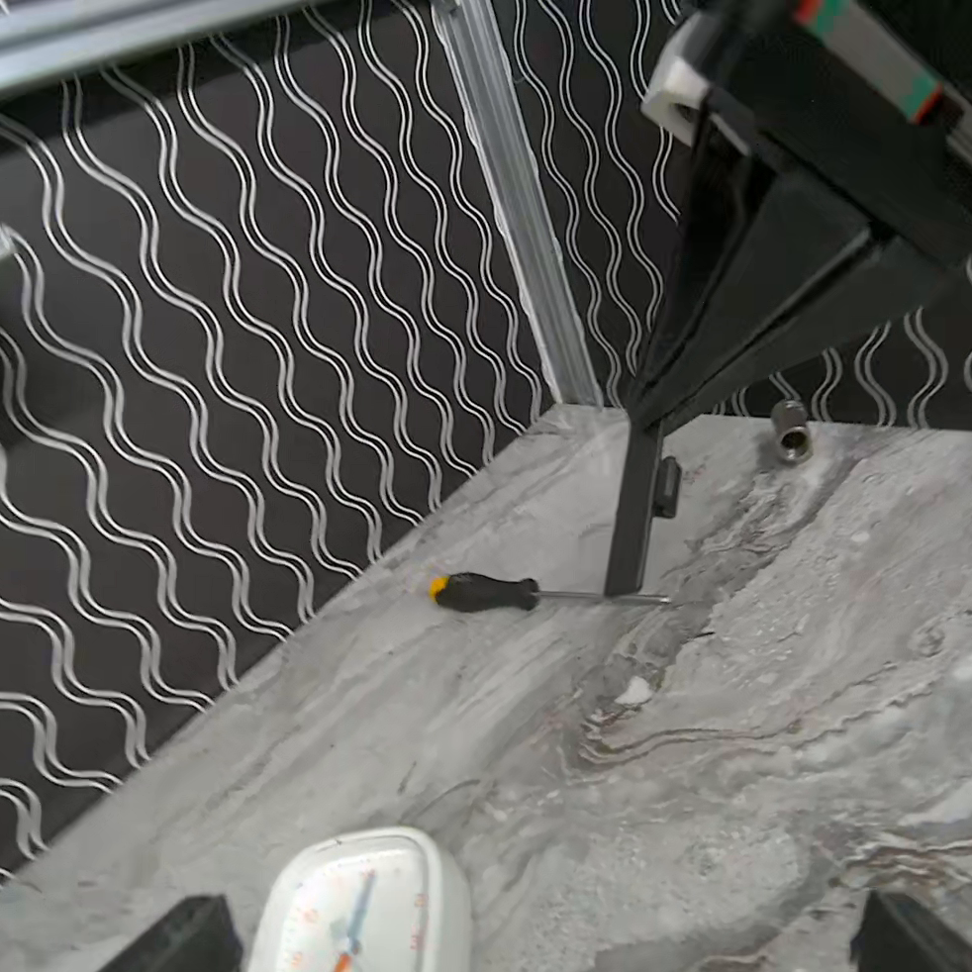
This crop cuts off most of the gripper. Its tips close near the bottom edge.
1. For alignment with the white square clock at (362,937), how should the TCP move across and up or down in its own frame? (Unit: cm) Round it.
left by 8 cm and down by 17 cm
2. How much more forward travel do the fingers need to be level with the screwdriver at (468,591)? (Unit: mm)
approximately 371 mm
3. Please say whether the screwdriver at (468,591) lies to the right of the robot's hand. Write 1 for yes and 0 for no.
0
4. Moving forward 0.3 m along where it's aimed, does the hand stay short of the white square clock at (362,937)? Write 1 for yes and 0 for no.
0
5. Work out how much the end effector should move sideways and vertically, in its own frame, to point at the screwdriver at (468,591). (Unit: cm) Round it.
left by 6 cm and down by 15 cm
